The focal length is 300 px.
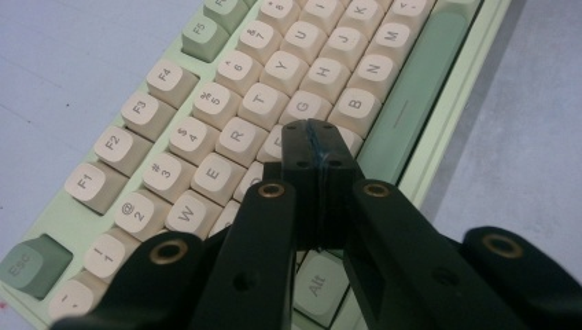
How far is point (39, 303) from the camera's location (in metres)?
0.117

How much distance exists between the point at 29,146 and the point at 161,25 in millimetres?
116

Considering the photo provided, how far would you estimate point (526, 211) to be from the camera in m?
0.122

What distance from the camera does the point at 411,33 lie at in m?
0.130

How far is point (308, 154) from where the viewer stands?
0.299ft

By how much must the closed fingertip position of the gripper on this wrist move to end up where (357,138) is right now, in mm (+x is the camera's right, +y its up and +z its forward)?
(21, 6, 10)

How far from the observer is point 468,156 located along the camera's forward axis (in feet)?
0.441

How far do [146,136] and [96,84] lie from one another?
10.0 centimetres

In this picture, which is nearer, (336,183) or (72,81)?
(336,183)

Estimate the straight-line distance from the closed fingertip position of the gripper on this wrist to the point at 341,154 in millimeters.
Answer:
21

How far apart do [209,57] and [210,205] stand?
7.3 cm

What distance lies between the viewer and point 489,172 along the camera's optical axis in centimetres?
13.0

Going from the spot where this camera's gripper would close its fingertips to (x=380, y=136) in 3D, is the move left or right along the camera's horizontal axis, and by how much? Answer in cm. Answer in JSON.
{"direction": "right", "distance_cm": 3.0}

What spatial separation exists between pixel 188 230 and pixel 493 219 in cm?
12.4

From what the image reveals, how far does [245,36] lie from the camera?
13.8cm

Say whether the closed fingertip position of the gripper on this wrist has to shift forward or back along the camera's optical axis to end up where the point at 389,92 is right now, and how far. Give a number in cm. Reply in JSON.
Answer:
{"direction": "forward", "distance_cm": 2.0}

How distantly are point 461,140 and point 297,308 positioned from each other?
10.4cm

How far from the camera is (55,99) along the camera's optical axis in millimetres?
199

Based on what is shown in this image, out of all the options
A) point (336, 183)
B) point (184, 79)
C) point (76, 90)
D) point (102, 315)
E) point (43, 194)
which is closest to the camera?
point (102, 315)

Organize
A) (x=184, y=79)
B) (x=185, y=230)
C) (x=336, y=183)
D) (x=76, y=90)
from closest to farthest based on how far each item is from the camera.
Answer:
(x=336, y=183) → (x=185, y=230) → (x=184, y=79) → (x=76, y=90)

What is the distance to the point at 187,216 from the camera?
0.380 ft

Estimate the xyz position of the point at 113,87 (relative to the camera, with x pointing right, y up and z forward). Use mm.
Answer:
(-116, 51, 193)

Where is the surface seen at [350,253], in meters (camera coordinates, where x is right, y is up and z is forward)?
(0.017, -0.025, 0.085)

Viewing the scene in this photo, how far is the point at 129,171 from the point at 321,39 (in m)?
0.105

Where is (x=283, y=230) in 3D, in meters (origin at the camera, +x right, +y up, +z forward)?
(-0.002, -0.014, 0.065)

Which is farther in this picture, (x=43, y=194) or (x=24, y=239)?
(x=43, y=194)

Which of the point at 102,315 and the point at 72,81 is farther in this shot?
the point at 72,81
